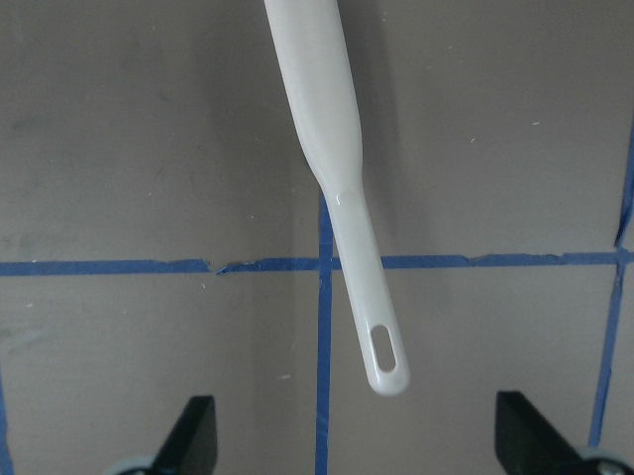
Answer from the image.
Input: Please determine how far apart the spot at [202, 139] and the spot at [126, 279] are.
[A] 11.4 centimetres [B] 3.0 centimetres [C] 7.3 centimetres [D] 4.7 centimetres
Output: [A]
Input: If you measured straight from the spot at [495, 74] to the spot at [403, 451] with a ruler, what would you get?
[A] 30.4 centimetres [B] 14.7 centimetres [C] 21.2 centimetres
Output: [A]
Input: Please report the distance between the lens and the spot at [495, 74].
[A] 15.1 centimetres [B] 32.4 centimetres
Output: [B]
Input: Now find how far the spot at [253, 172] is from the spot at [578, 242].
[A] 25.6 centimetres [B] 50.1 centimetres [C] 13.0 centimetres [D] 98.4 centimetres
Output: [A]
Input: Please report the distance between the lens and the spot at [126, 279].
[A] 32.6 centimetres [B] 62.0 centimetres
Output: [A]
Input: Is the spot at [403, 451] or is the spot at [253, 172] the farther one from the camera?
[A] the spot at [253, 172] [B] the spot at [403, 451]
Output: [B]
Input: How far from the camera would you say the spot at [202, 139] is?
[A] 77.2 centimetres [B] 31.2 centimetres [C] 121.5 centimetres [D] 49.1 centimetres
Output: [B]
